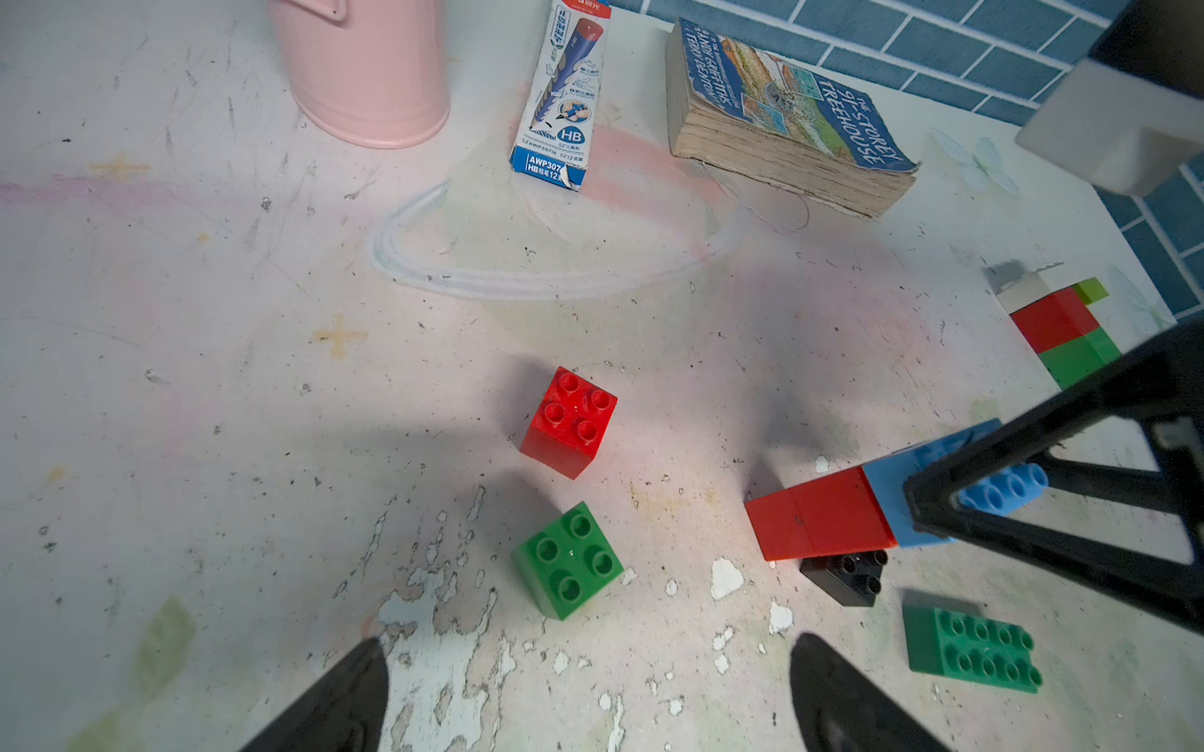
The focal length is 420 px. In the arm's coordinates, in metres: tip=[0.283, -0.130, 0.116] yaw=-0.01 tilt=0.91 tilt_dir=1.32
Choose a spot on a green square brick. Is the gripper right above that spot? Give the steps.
Green square brick: pixel (566, 562)
Spot straight below the gripper: (518, 619)
Offset right in the picture ≈ 0.013 m
Offset up in the picture ≈ 0.021 m
Picture right, in the arm's axes = (cos(yaw), sin(yaw)) = (cos(-0.01), sin(-0.01)) = (1.000, -0.010)
Picture up, in the arm's axes = (-sin(yaw), cos(yaw)) = (0.010, 1.000)
Move = offset right × picture right + offset up × picture up = 0.013 × (1.000, -0.010) + 0.021 × (0.010, 1.000) = (0.013, 0.021) m
New position = tip + move = (0.283, -0.130) + (0.013, 0.021) = (0.296, -0.109) m
Distance to move = √(0.013² + 0.021²) = 0.025 m
Lined up (within 0.02 m)? 0.025 ≥ 0.02, so no
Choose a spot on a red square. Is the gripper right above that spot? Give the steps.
Red square: pixel (570, 421)
Spot straight below the gripper: (518, 619)
Offset right in the picture ≈ 0.013 m
Offset up in the picture ≈ 0.076 m
Picture right, in the arm's axes = (cos(yaw), sin(yaw)) = (cos(-0.01), sin(-0.01)) = (1.000, -0.010)
Picture up, in the arm's axes = (-sin(yaw), cos(yaw)) = (0.010, 1.000)
Move = offset right × picture right + offset up × picture up = 0.013 × (1.000, -0.010) + 0.076 × (0.010, 1.000) = (0.014, 0.076) m
New position = tip + move = (0.283, -0.130) + (0.014, 0.076) = (0.297, -0.054) m
Distance to move = √(0.014² + 0.076²) = 0.077 m
Lined up (within 0.02 m)? 0.077 ≥ 0.02, so no
